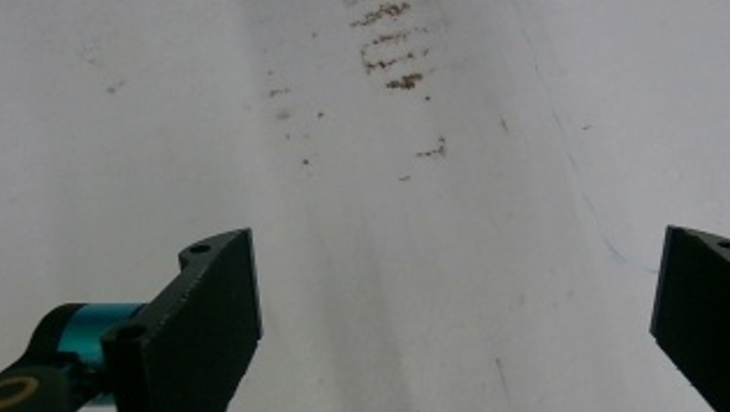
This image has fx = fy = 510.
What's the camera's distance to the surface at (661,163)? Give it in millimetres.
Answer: Approximately 224 mm.
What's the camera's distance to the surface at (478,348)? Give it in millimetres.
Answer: Approximately 202 mm.
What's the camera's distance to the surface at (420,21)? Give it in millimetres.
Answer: Approximately 231 mm.
